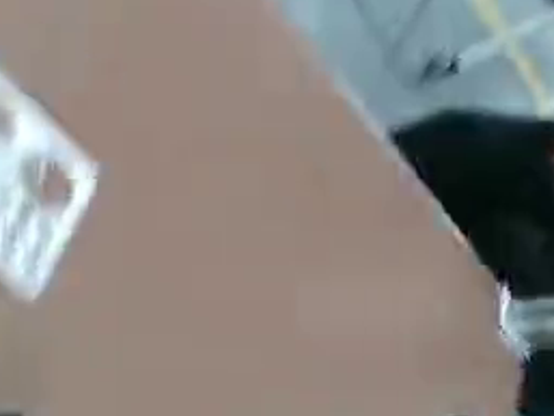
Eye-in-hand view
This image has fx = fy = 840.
range to point (257, 397): 0.61 m
point (384, 29) range from camera: 2.40 m
point (458, 44) observed depth: 2.76 m
greater camera distance (point (423, 317), point (154, 108)): point (423, 317)
point (406, 42) minus point (317, 205) depth: 1.78 m
3D dist point (406, 42) to point (257, 397): 2.03 m
point (423, 317) / point (154, 108) distance: 0.36 m
Euclidean point (384, 29)–point (458, 44): 0.46 m
